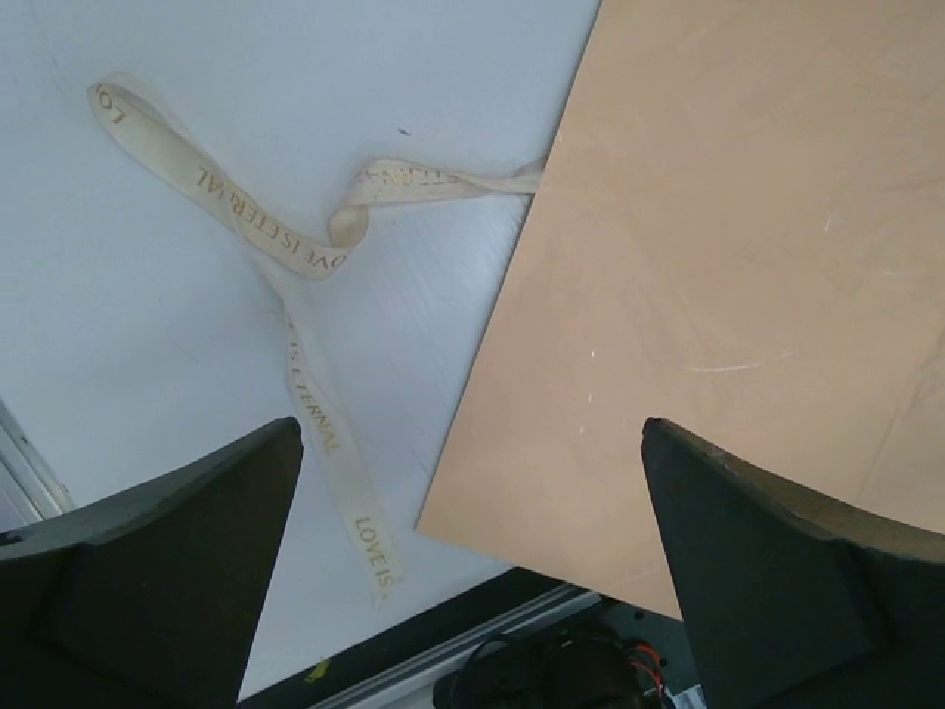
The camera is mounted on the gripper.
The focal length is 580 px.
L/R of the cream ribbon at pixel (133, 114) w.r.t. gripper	left
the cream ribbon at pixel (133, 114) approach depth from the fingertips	216 mm
